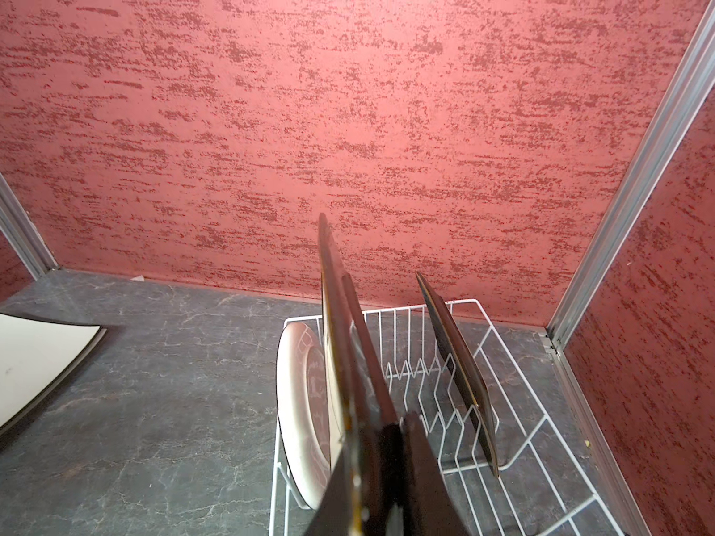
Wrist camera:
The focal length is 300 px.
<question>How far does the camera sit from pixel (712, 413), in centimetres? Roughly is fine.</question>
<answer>33 centimetres</answer>
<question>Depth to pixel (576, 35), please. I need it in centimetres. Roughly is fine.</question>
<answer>38 centimetres</answer>
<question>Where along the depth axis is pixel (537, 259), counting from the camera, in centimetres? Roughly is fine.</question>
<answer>57 centimetres</answer>
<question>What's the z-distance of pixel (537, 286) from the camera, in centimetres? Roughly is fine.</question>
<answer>61 centimetres</answer>
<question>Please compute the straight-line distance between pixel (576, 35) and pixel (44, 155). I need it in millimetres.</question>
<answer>928 millimetres</answer>
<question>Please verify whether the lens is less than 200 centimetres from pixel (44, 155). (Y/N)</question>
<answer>Y</answer>
